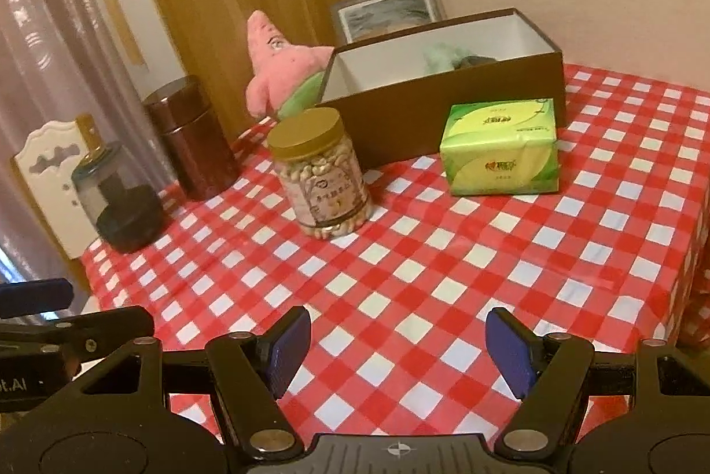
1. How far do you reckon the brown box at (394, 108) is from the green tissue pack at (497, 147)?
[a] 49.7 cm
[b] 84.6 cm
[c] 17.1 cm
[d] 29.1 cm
c
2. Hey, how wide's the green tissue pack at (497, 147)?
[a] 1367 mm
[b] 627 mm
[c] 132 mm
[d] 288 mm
c
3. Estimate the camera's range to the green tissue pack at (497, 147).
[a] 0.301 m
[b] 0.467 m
b
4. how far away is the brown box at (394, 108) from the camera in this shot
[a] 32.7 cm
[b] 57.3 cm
b
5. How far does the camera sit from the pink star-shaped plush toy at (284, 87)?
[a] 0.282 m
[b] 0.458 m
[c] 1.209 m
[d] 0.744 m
d
